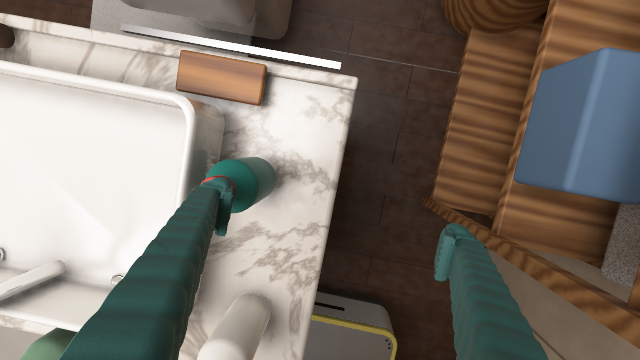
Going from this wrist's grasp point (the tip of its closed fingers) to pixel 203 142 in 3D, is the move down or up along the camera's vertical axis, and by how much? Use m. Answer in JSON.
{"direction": "up", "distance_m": 0.092}

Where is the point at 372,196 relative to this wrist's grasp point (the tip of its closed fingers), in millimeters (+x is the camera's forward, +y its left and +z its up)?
(999, -201, -26)

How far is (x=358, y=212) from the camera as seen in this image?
4.293 feet

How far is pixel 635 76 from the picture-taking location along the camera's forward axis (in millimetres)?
503

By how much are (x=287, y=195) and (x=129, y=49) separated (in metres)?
0.333

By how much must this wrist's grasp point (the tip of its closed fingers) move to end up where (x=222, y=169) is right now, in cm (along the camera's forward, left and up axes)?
(7.2, 12.7, 5.4)

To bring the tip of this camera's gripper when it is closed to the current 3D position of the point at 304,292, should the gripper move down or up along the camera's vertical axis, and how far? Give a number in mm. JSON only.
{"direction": "down", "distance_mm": 142}

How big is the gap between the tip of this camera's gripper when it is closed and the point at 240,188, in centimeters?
12.9

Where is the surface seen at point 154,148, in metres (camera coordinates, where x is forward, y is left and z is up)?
(0.504, 0.261, 0.050)

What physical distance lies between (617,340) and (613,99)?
0.527m

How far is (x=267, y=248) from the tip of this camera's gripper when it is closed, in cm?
24.7

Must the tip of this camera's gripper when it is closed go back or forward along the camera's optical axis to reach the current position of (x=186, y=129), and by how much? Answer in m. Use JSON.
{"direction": "forward", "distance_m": 0.094}

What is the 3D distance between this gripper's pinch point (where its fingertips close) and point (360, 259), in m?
1.078

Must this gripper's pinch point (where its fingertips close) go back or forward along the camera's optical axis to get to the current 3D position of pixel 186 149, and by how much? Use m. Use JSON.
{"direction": "forward", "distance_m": 0.096}

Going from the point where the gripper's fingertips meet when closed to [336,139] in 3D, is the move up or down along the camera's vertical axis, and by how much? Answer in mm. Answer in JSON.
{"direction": "up", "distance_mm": 104}

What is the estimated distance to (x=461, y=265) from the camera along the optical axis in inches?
7.96

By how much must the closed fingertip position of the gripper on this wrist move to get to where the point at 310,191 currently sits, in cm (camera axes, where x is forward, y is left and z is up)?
(20.3, 2.8, 2.3)

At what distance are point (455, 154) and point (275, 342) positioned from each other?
94.5cm

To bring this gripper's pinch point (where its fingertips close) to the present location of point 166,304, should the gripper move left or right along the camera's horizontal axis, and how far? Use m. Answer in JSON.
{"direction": "left", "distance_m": 0.058}

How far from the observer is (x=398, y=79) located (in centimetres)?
124.8
